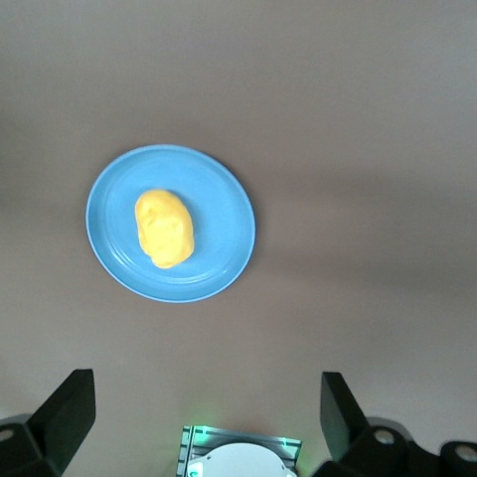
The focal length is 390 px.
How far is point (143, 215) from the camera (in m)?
0.420
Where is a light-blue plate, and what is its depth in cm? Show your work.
Pixel: (213, 196)
Endpoints: (86, 224), (254, 224)
Size in the image = 254 - 86 = 168 px
Real size ≈ 19.7 cm
Distance = focal length × real size / size in the image = 390 × 19.7 / 168 = 45.7 cm
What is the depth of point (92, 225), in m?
0.453
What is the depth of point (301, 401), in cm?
57.7
